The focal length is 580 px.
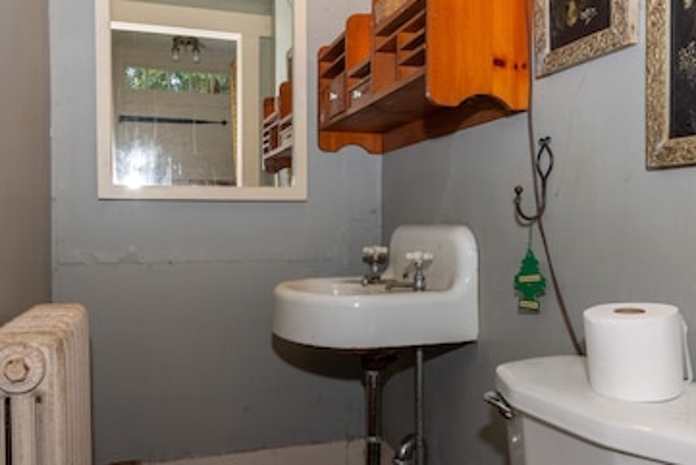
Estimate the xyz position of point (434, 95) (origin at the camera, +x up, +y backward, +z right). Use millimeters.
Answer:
(286, -1238, 178)

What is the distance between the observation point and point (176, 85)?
6.05ft

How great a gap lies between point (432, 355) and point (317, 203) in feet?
2.12

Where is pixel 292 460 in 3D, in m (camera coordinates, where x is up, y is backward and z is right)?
(-0.78, -1.96, -0.19)

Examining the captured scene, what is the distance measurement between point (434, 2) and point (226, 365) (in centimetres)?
127

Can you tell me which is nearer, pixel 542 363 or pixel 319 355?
pixel 542 363

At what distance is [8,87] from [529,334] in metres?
1.22

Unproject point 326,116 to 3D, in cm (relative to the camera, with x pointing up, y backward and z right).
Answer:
(38, -191, -7)

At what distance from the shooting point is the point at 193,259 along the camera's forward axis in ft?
6.11

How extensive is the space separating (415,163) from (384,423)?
2.98 ft

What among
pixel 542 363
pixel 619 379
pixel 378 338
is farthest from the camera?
pixel 378 338

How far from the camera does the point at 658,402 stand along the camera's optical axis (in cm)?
78

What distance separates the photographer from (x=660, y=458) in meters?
0.68

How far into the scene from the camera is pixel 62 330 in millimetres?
984

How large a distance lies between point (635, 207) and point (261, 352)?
1.29m

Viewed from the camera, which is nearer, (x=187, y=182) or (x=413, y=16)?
(x=413, y=16)

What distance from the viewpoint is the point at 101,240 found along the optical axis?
177 centimetres

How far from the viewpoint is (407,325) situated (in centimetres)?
141

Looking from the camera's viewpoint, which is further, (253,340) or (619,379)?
(253,340)

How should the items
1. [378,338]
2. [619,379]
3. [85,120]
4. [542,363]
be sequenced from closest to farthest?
[619,379]
[542,363]
[378,338]
[85,120]

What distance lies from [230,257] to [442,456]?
0.89 meters

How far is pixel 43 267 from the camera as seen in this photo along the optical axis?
1585 millimetres

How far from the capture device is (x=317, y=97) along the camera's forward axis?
1.99 m
